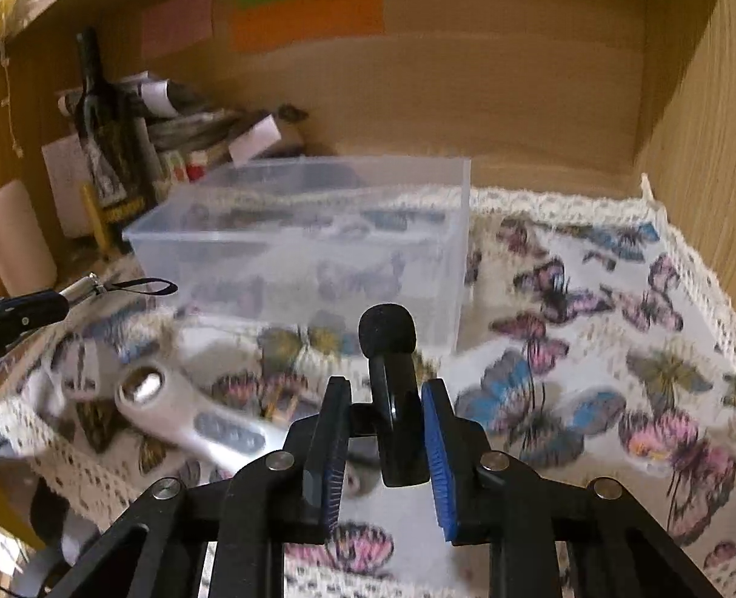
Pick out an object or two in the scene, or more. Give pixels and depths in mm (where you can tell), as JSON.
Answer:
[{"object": "silver hand torch", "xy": [191, 418], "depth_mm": 175}, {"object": "small black microphone", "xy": [395, 401], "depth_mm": 118}, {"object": "clear plastic box", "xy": [307, 256]}]

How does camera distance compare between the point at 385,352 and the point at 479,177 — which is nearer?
the point at 385,352

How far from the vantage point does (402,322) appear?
13.4 centimetres

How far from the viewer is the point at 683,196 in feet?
0.818

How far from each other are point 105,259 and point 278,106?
0.310 meters

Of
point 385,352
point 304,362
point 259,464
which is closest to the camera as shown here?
point 259,464

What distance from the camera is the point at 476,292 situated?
0.275 metres

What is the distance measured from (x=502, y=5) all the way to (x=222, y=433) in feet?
1.560

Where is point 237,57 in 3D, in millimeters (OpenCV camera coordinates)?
(-181, -327, 410)

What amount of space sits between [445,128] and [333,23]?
19.5cm

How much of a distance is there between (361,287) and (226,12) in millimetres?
449

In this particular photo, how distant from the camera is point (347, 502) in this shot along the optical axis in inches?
6.14

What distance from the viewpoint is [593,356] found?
208 mm

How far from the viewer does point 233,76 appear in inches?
16.90

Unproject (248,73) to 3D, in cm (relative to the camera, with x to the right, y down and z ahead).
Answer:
(-16.5, -30.5, 42.4)

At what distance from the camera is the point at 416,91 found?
399 millimetres

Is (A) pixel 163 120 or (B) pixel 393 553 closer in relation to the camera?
(B) pixel 393 553

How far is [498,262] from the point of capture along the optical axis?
30.4 centimetres
